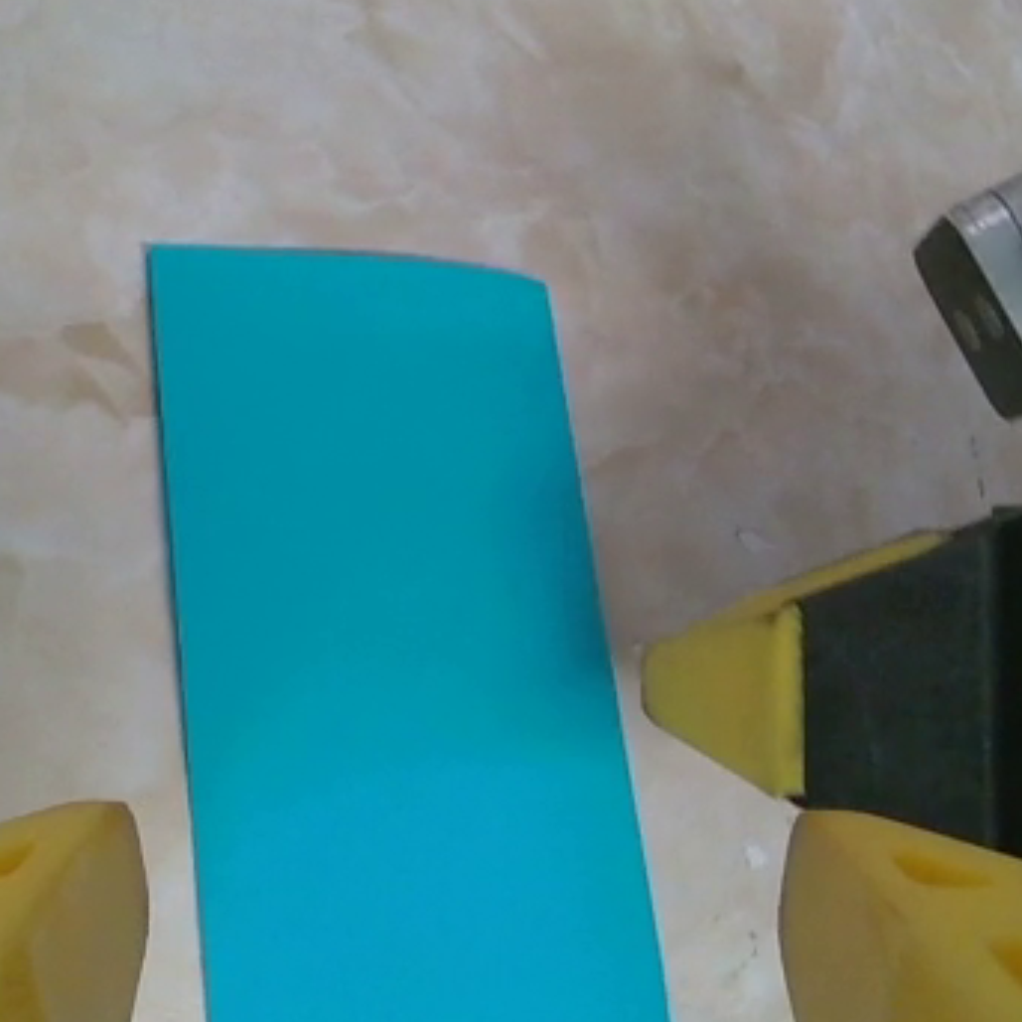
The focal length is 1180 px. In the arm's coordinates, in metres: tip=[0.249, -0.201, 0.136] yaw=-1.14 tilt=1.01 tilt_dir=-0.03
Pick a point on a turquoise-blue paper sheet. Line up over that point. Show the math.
Turquoise-blue paper sheet: at (430, 943)
Going straight down, the gripper lands at: (18, 899)
Error right in the image: about 0.078 m
Error up in the image: about -0.005 m
Image right, in the arm's axes = (cos(yaw), sin(yaw)) = (cos(-1.14), sin(-1.14)) = (0.418, -0.909)
Image up, in the arm's axes = (-sin(yaw), cos(yaw)) = (0.909, 0.418)
Move = error right * image right + error up * image up = 0.078 * (0.418, -0.909) + (-0.005) * (0.909, 0.418) = (0.028, -0.073) m
New position = tip + move = (0.249, -0.201) + (0.028, -0.073) = (0.277, -0.274) m
Distance to move = sqrt(0.028^2 + (-0.073)^2) = 0.078 m
Already lined up (within 0.02 m)? 0.078 >= 0.02, so no
